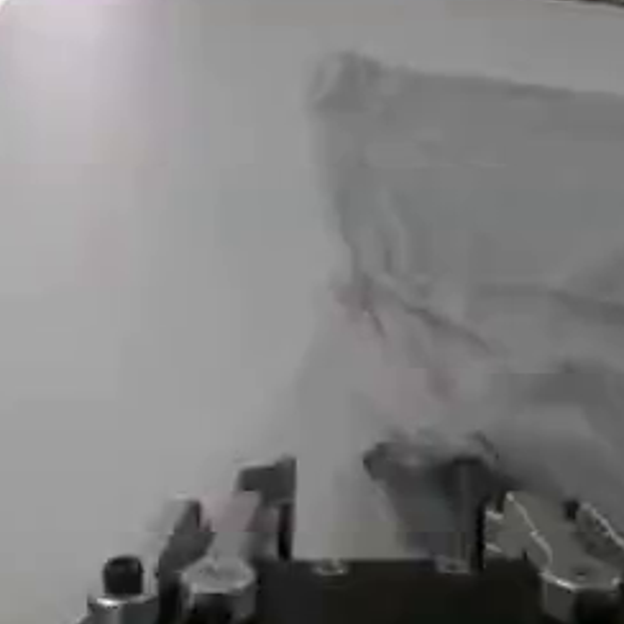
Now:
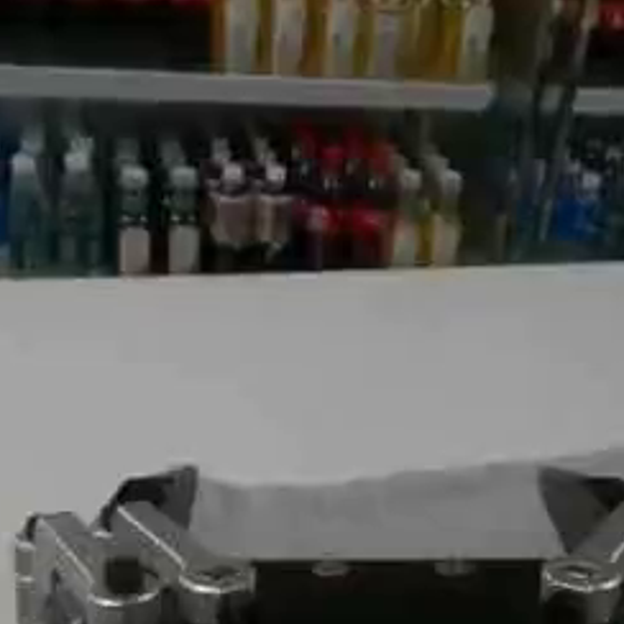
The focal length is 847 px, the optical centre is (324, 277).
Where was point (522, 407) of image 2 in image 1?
[585, 74]
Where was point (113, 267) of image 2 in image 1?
hidden
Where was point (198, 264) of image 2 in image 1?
hidden
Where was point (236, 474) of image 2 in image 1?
[374, 65]
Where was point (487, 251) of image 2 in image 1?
out of view
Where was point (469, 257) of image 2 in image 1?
out of view
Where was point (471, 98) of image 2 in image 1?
out of view
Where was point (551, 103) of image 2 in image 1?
out of view
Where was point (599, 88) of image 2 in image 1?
out of view
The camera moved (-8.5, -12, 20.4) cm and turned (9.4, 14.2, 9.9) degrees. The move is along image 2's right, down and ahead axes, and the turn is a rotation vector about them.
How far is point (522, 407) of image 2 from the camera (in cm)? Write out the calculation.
In image 1: (585, 74)
Lens distortion: small
Corrected for the turn = (585, 74) rotated by (-9.4, -14.2, -9.9) degrees = (340, 200)
Disparity in y = 200 − 407 = -207 px
Pixels from centre = 200 − 277 = -77 px
Depth = (focal length × move down − pixels from centre × move ahead) ÷ disparity = (847 × (-12) − (-77) × 20.4) ÷ (-207) = (-10164 − (-1570.8)) ÷ (-207) = -8593.2 ÷ (-207) = 41.5 cm
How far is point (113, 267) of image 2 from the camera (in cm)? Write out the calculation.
In image 1: hidden, so can't triangulate
Depth ≈ 128.4 cm
